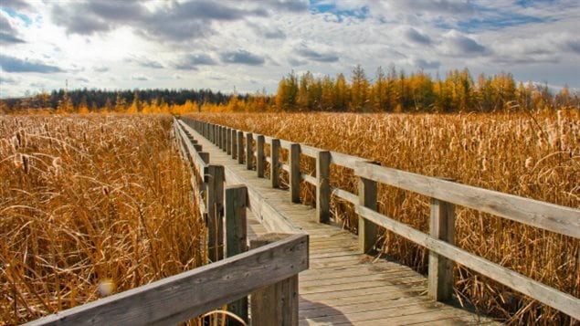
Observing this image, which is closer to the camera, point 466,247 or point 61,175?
point 61,175

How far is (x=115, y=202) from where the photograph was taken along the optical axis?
3.71 metres

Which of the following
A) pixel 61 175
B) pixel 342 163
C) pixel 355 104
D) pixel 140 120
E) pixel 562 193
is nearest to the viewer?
pixel 61 175

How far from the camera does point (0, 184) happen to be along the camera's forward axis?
4.05 m

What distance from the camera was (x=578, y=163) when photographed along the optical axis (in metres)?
4.08

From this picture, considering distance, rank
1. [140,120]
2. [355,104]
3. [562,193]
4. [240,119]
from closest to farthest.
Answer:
[562,193] → [140,120] → [240,119] → [355,104]

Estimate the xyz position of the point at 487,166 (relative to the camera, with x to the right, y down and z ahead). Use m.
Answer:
(1.98, 0.04, 4.69)

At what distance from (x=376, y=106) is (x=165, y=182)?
5926 centimetres

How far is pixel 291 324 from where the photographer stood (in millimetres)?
2047

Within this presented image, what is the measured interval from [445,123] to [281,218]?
6633 millimetres

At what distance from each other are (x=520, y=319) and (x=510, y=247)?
1.85 ft

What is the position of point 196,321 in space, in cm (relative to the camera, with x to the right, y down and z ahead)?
(-56, 96, 283)

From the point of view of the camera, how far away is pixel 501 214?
3.26 metres

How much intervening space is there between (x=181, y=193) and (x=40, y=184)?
1898 millimetres

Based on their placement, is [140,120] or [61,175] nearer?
[61,175]

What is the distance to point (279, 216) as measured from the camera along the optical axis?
7.09ft

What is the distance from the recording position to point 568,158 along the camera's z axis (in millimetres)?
4098

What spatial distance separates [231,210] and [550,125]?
3.74 metres

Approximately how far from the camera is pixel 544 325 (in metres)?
3.29

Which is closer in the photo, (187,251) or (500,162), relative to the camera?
(187,251)

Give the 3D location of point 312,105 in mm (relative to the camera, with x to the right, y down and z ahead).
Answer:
(3614, -9108, 73938)

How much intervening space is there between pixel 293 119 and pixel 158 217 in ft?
37.1

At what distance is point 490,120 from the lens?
7.96 m
